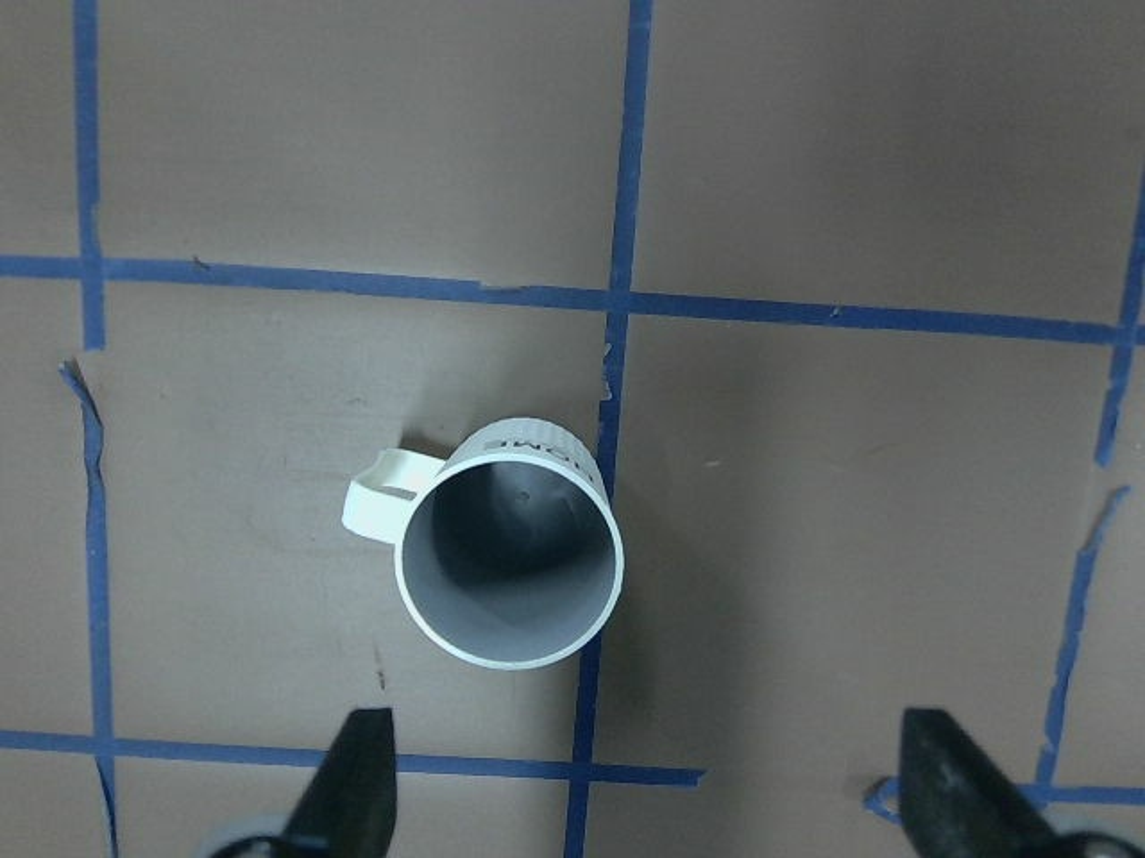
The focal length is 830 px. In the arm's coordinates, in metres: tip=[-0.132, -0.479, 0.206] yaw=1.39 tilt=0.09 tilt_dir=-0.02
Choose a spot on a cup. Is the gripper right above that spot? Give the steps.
Cup: pixel (503, 531)
Where the gripper would land: (606, 516)
Error right in the image ~ -0.042 m
Error up in the image ~ -0.029 m
Image right, in the arm's axes = (cos(yaw), sin(yaw)) = (cos(1.39), sin(1.39)) = (0.180, 0.984)
Image up, in the arm's axes = (-sin(yaw), cos(yaw)) = (-0.984, 0.180)
Move = error right * image right + error up * image up = -0.042 * (0.180, 0.984) + (-0.029) * (-0.984, 0.180) = (0.021, -0.047) m
New position = tip + move = (-0.132, -0.479) + (0.021, -0.047) = (-0.111, -0.526) m
Length of the move = sqrt(0.021**2 + (-0.047)**2) = 0.051 m
Lined up (within 0.02 m)? 0.051 >= 0.02, so no
